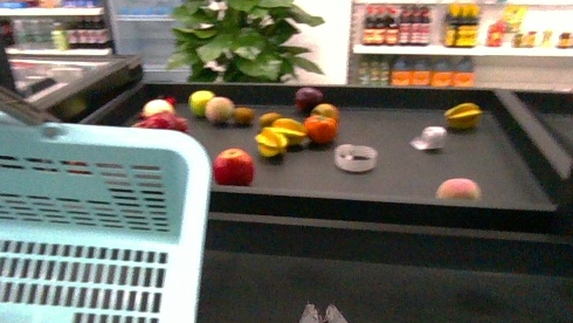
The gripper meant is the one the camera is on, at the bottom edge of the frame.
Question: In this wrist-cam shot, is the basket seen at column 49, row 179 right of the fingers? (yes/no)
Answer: no

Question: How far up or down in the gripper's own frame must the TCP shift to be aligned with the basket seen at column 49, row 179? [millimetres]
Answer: It's 114 millimetres down in the gripper's frame.

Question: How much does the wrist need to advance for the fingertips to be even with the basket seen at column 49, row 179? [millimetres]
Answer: Something like 302 millimetres.

